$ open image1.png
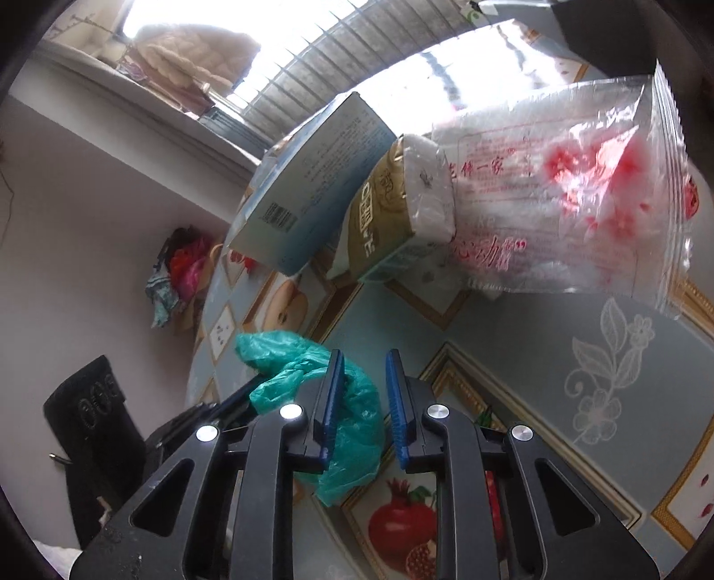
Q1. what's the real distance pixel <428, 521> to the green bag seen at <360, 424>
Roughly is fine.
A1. 6 centimeters

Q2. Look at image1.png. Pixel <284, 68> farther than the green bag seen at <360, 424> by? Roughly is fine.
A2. 137 centimeters

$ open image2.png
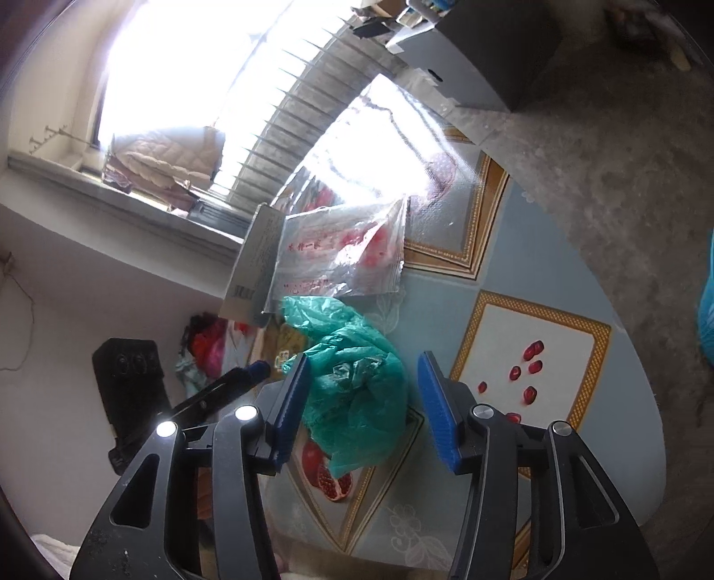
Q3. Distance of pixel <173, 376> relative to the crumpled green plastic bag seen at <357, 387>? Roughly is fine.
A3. 163 centimeters

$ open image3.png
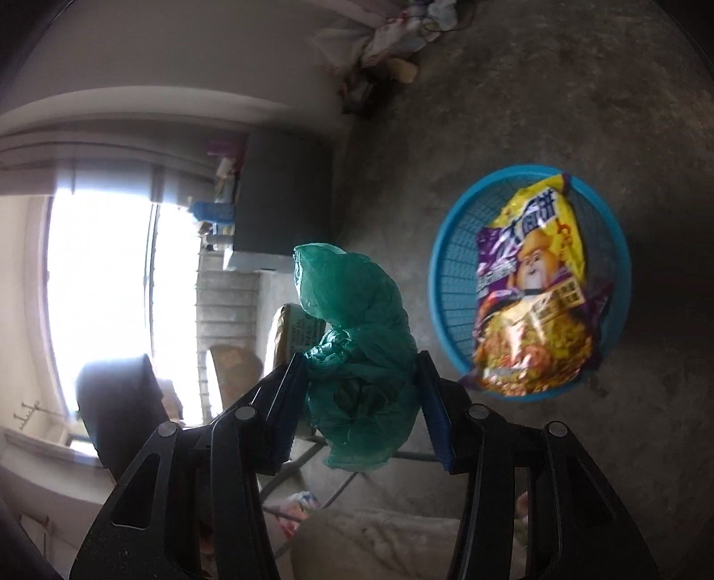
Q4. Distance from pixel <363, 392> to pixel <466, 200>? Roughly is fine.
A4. 30 centimeters

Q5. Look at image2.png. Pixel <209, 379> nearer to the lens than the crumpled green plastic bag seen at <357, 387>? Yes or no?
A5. No

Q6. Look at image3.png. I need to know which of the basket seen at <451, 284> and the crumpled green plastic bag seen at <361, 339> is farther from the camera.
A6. The basket

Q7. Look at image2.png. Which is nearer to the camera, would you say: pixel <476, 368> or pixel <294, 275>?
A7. Pixel <476, 368>

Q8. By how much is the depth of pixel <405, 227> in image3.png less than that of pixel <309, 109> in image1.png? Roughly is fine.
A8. 112 centimeters

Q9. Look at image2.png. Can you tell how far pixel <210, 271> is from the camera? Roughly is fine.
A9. 128 centimeters

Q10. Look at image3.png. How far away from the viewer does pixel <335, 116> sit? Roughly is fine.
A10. 97 centimeters

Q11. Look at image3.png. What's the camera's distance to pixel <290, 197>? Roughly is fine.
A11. 102 centimeters

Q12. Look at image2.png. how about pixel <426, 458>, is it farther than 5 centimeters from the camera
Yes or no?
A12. Yes

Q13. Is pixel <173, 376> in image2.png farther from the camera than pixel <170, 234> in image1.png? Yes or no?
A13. Yes

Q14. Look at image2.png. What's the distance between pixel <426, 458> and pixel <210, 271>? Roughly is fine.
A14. 145 centimeters

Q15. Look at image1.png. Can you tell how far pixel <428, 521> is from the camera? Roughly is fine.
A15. 10 centimeters

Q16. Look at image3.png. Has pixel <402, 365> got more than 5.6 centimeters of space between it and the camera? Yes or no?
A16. Yes

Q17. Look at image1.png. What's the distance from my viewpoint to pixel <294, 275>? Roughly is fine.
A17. 25 centimeters

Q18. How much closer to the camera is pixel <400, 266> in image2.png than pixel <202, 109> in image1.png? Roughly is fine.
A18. 99 centimeters

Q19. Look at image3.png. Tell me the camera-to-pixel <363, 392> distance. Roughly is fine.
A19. 11 centimeters

